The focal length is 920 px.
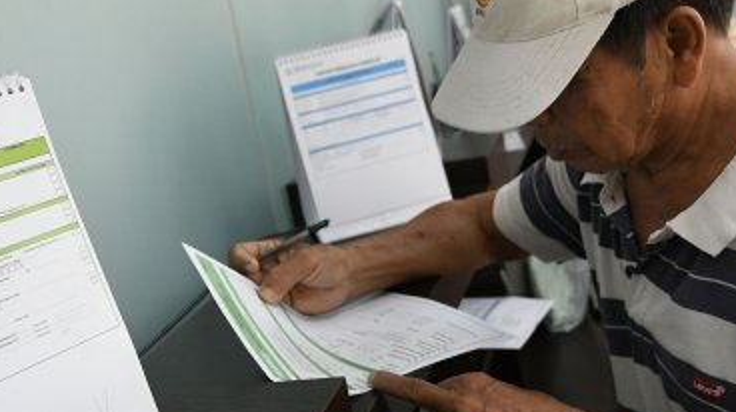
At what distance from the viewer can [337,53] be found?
1.51 meters

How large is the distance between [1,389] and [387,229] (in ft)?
2.82

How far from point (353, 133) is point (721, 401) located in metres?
0.71

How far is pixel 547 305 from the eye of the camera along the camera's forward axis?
5.13 ft

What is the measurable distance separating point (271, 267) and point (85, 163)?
0.26 meters

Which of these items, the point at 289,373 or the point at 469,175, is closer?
the point at 289,373

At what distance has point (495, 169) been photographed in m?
1.80

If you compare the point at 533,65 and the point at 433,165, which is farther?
the point at 433,165

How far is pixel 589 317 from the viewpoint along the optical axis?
220 cm

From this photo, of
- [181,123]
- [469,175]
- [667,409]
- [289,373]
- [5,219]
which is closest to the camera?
[5,219]

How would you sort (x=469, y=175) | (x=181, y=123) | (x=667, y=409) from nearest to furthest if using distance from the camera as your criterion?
(x=667, y=409), (x=181, y=123), (x=469, y=175)

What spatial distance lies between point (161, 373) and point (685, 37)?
0.63 metres

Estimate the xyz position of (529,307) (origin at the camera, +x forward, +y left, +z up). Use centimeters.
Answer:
(154, -27, -17)

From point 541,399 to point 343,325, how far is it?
29cm

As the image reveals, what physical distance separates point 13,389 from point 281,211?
1.15 meters

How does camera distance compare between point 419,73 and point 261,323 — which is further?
point 419,73

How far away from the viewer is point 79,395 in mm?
644

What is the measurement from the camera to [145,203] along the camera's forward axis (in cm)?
123

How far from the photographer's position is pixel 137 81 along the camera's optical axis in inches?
49.2

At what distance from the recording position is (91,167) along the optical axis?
1.10 m

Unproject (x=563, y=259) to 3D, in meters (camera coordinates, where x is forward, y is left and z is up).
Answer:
(1.43, -0.30, -0.08)

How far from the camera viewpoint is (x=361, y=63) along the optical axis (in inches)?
60.0

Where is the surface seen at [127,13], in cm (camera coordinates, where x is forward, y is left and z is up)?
(124, 33, 26)
